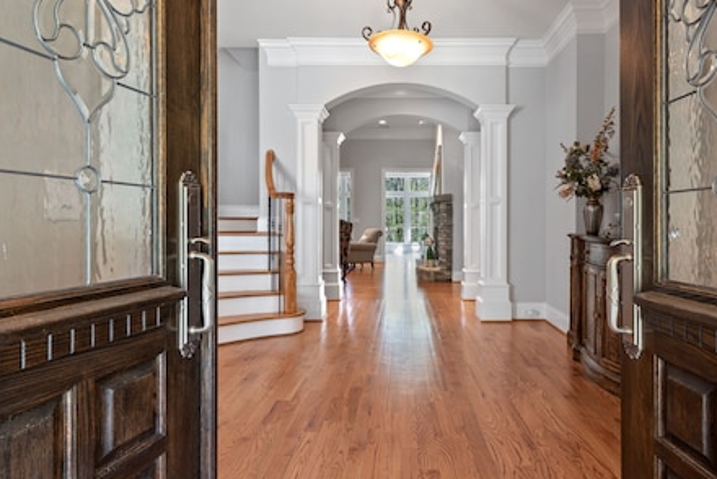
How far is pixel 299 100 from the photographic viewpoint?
198 inches

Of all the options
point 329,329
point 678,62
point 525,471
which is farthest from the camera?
point 329,329

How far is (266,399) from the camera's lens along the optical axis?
2.86 m

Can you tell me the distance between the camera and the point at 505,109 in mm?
4740

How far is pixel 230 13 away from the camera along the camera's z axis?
4.47 metres

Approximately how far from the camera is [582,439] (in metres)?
2.19

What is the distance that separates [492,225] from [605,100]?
5.29ft

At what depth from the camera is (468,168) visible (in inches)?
258

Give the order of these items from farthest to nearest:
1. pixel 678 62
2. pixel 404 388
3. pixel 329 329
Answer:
pixel 329 329 > pixel 404 388 > pixel 678 62

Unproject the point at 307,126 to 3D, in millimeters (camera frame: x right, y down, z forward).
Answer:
(-520, -1198, 5041)

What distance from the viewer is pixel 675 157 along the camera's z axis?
97 centimetres

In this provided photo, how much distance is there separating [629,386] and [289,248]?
370 cm

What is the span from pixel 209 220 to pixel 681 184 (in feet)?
3.55

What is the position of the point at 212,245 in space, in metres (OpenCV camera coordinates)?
(-0.35, 0.01, 1.22)

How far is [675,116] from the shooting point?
0.97m

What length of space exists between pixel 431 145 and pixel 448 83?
820 cm

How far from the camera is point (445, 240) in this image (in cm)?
837

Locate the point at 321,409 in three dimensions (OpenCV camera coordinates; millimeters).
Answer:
(-187, 922, 2680)

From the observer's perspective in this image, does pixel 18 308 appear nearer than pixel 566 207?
Yes

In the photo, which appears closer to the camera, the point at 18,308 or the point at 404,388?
the point at 18,308

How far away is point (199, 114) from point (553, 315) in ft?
13.8

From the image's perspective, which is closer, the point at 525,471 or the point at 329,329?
the point at 525,471

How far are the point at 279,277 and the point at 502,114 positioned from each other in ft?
9.11
